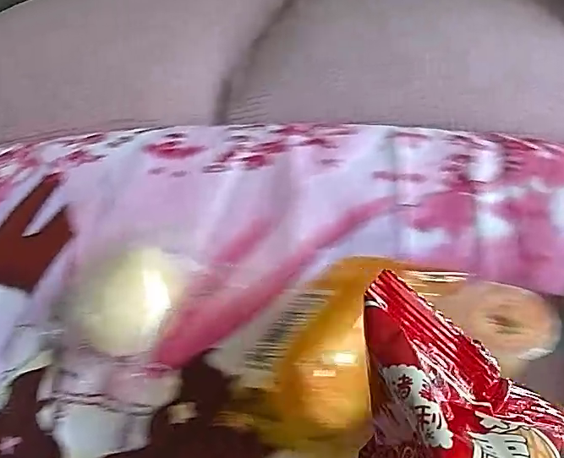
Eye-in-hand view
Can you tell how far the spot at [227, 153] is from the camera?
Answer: About 363 millimeters.
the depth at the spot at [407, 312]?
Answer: About 109 millimeters.
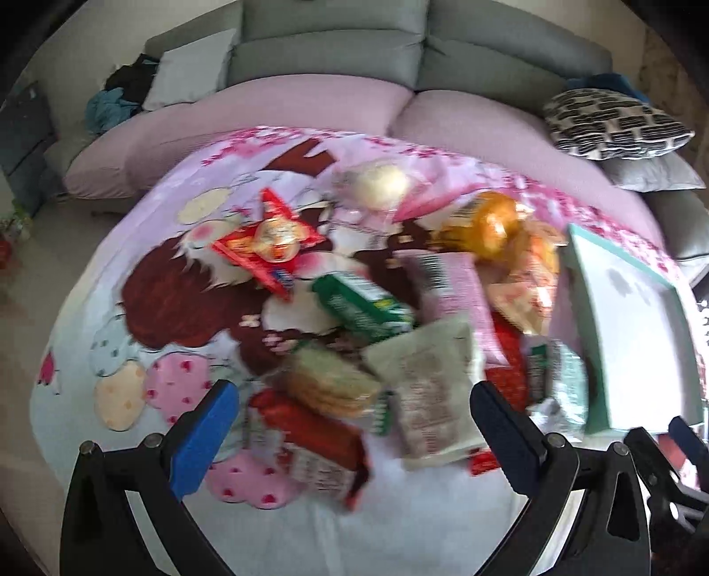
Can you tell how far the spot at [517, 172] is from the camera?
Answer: About 349 millimeters.
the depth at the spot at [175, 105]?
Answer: About 665 millimeters.
